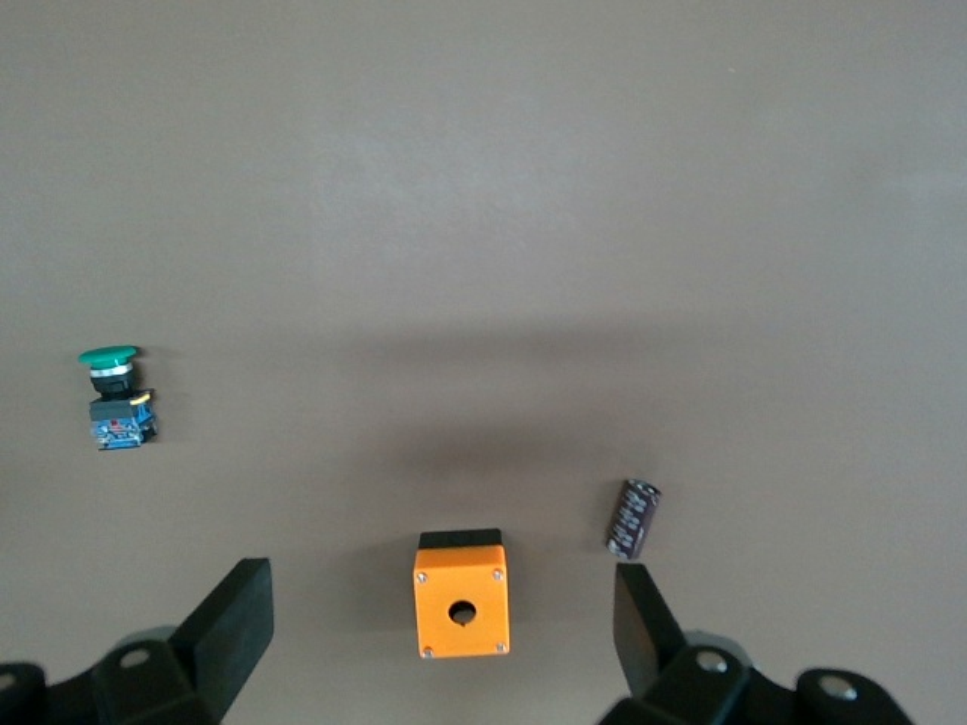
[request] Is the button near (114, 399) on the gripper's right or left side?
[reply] Left
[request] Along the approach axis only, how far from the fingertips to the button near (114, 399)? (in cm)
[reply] 29 centimetres
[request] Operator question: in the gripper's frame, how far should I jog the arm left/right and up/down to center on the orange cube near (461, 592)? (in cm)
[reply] 1 centimetre to the left, 15 centimetres down
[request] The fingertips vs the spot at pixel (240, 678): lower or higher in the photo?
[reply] Higher
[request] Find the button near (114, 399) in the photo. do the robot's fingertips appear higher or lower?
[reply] Lower
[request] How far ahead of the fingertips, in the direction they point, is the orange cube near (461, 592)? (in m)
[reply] 0.27 metres
